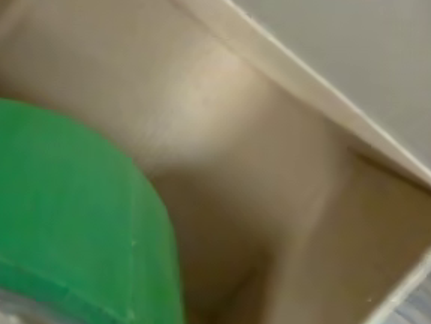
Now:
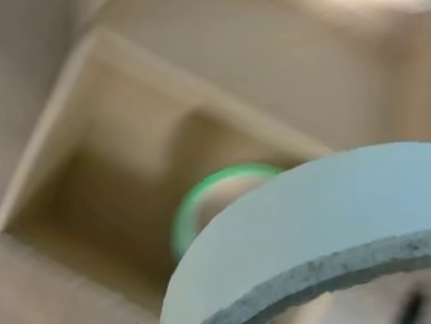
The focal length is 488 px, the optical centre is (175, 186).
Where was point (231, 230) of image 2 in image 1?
moved
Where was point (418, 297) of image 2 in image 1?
out of view
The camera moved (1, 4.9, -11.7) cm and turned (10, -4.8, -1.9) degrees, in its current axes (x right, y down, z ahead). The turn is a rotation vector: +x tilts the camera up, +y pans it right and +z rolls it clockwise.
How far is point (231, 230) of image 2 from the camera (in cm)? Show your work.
Match in image 1: it moved, so can't triangulate
Depth by eye ≈ 8.8 cm
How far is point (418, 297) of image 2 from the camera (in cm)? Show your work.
Match in image 1: out of view, so can't triangulate
Depth by eye ≈ 38.0 cm
